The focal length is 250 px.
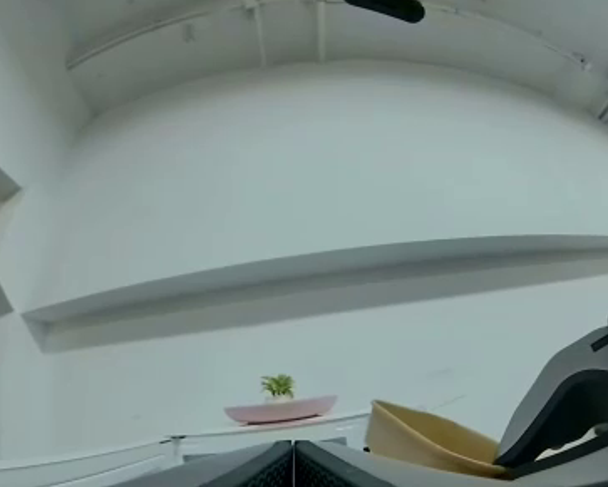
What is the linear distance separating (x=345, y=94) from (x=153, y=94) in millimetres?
1360

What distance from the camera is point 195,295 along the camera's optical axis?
0.912 meters

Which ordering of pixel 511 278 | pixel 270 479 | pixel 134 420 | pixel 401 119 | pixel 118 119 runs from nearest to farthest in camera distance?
pixel 270 479 → pixel 134 420 → pixel 511 278 → pixel 401 119 → pixel 118 119

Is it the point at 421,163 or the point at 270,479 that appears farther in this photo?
the point at 421,163

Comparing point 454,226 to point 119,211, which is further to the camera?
point 119,211

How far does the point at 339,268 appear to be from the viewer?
92.6 centimetres

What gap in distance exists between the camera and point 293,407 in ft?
1.229

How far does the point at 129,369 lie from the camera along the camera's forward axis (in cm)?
75.3

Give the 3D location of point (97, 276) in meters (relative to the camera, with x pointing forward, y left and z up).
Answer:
(0.804, 0.787, -0.085)

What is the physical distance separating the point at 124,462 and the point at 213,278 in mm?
683

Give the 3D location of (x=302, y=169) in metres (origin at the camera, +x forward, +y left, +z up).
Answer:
(1.037, 0.006, 0.296)

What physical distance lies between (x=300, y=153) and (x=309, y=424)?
1.019 meters

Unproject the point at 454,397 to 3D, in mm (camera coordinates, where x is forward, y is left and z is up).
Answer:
(686, -532, -495)

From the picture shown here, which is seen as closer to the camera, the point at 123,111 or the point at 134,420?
the point at 134,420

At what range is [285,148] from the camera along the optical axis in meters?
1.129

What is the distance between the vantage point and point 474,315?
0.850m

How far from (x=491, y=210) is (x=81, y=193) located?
191.9 cm

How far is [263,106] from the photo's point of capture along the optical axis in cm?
137.4

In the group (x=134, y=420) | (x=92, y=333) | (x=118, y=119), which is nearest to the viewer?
(x=134, y=420)

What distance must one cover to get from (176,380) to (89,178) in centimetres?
121.1

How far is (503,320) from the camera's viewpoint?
0.835 metres

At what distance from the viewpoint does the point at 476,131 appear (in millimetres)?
1272

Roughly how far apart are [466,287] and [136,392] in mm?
1343
